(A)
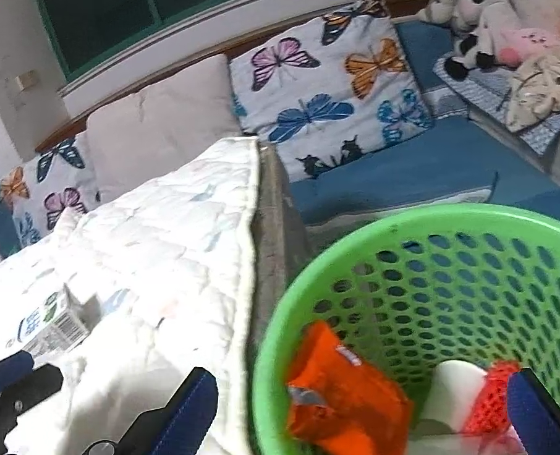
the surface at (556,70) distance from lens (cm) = 65.0
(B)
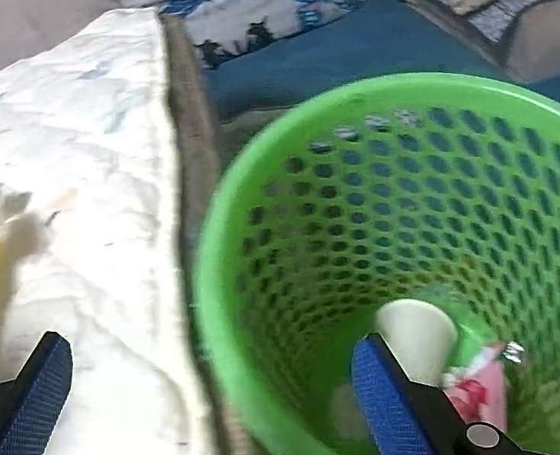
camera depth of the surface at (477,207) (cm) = 35.0
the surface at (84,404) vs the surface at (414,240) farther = surface at (414,240)
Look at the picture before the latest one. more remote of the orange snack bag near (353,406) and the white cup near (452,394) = white cup
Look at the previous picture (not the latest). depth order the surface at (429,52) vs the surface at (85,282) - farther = surface at (429,52)
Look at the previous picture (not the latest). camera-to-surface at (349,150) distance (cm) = 113.8
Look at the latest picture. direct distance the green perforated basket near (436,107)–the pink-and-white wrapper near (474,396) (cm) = 20.9
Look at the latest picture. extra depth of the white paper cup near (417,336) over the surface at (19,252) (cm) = 10.0
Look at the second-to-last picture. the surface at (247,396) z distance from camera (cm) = 23.3
